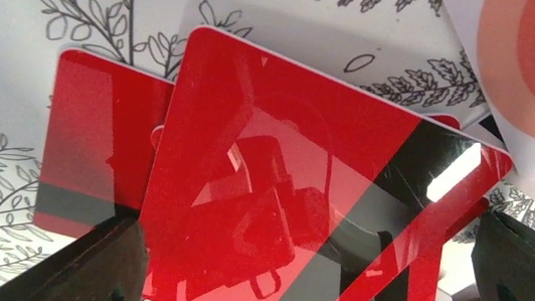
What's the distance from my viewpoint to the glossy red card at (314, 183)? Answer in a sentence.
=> That's 0.08 meters.
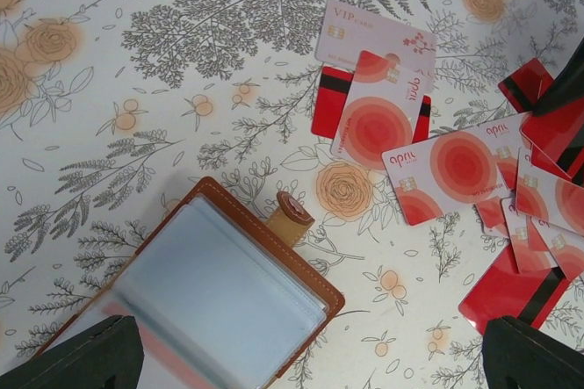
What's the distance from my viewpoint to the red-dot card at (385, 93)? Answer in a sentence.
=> That's 0.27 meters.
